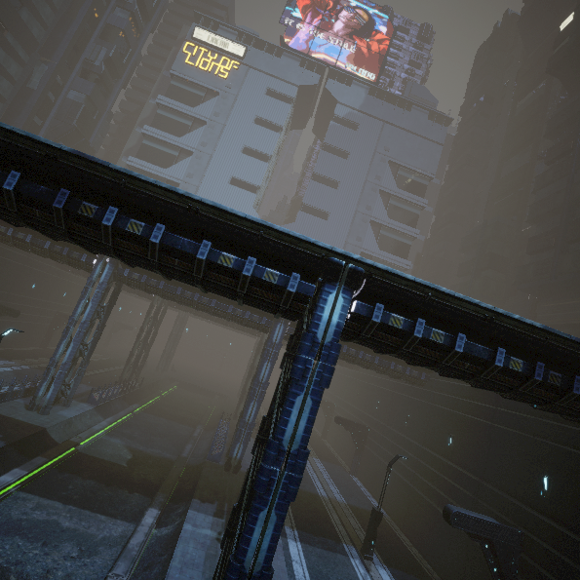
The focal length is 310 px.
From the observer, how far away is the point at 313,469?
28497 millimetres

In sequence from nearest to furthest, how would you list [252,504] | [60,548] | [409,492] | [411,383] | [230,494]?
[252,504], [60,548], [230,494], [409,492], [411,383]

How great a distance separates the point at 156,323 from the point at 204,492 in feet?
79.1

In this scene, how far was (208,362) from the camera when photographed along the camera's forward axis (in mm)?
78727

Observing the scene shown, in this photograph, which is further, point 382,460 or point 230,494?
point 382,460

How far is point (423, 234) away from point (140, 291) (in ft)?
160

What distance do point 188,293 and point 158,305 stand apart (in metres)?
16.2

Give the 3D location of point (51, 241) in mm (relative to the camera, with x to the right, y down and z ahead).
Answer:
(-17472, -3539, 22725)

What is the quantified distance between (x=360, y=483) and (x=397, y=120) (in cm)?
5863

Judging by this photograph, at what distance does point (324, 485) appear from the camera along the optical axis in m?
25.2

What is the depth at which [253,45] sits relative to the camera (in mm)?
58188

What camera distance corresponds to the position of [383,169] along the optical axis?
56052mm

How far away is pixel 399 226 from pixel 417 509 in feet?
143

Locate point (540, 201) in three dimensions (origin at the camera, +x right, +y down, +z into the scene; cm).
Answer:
(2872, -1013, 3640)

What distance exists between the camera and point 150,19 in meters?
53.6

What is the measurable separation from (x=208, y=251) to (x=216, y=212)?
1.21m

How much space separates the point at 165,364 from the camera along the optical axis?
50116 millimetres

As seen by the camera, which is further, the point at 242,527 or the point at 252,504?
the point at 242,527

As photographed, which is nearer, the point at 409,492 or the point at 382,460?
the point at 409,492

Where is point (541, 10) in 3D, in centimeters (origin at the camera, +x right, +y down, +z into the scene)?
(4147, -4608, 5323)

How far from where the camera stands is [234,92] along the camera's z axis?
179ft

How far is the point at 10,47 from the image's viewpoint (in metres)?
38.9

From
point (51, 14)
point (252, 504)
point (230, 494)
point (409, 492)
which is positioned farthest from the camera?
point (51, 14)
